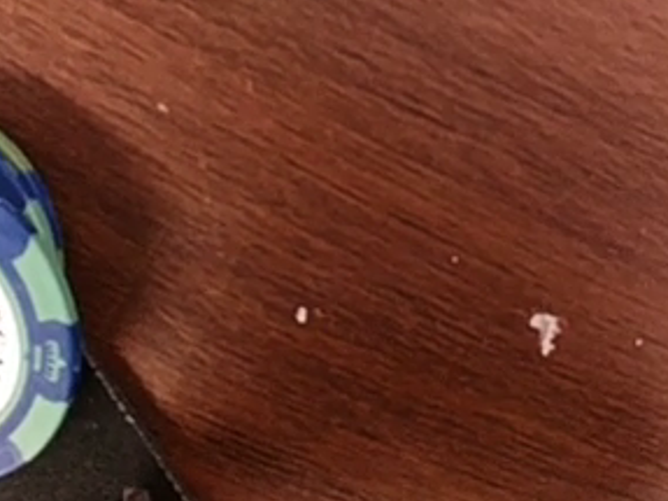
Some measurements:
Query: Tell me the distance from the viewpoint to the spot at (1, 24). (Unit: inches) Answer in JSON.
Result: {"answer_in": 3.8}
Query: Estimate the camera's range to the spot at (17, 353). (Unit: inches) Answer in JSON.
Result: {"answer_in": 3.5}
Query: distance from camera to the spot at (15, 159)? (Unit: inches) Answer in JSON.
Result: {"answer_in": 3.7}
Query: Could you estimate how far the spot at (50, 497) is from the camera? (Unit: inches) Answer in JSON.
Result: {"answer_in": 4.1}
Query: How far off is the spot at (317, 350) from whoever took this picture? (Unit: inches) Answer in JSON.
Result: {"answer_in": 4.1}
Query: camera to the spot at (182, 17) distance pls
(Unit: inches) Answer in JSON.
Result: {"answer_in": 3.8}
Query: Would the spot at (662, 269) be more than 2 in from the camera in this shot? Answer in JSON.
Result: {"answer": true}
